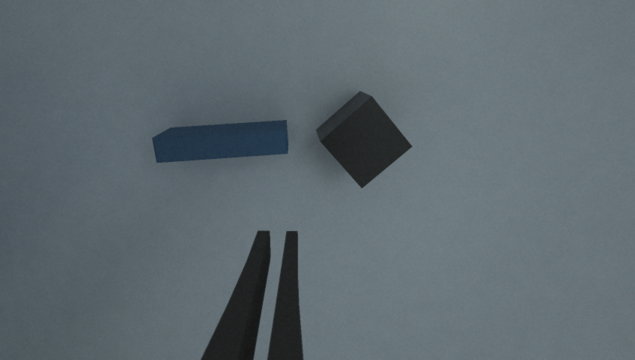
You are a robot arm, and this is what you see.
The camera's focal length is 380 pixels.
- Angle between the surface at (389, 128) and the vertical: 90 deg
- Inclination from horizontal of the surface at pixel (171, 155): 0 deg
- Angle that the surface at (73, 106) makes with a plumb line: 90 deg
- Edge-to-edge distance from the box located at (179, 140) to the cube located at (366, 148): 0.014 m
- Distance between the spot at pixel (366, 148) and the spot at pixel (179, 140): 0.078 m
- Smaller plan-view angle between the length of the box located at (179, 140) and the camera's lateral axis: 3 deg
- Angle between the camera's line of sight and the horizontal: 72 deg
